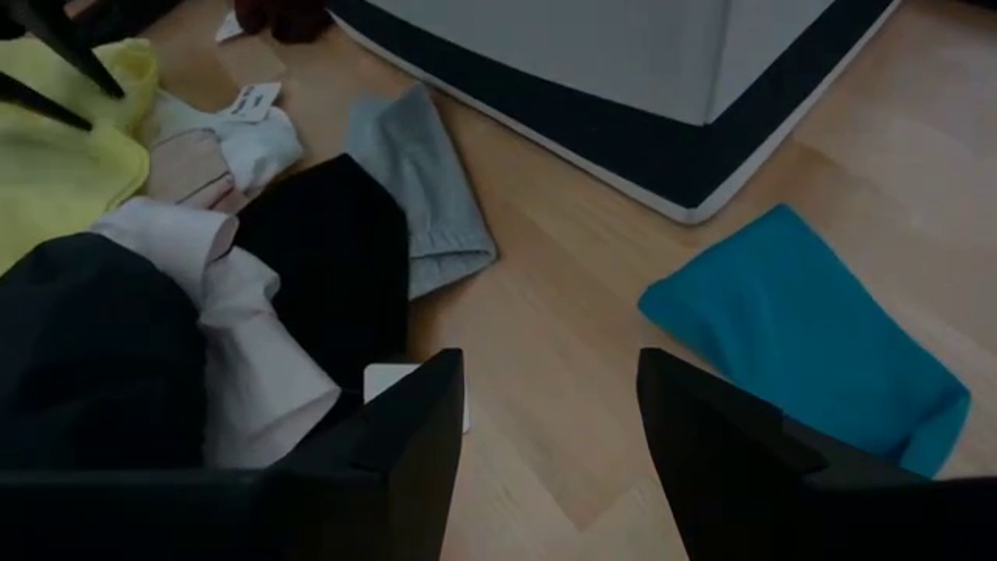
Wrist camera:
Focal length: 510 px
In which direction, right or left, would the pink garment near (271, 390) travel across the frame if it were brought toward the middle?
Answer: Right.
To move the dark cloth near (323, 228) closer to the middle of the picture, which way would it have to go, right or left?
Answer: Right.
